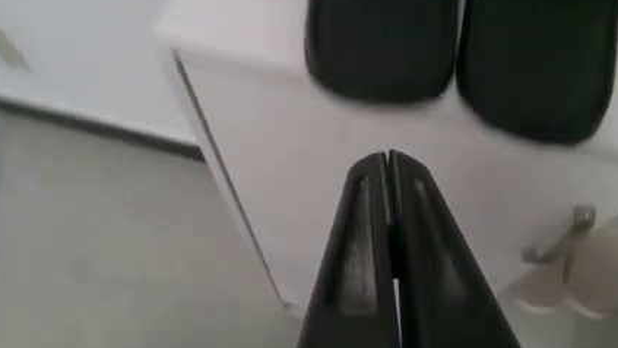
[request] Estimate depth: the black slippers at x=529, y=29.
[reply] About 0.246m from the camera.
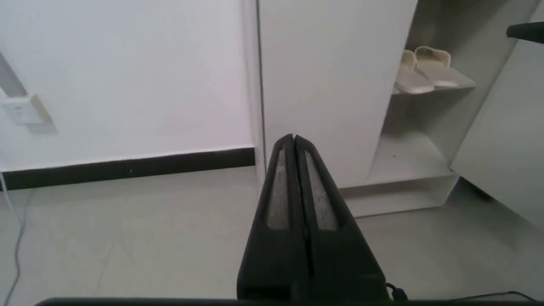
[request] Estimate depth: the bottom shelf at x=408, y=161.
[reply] About 0.824m from the camera.
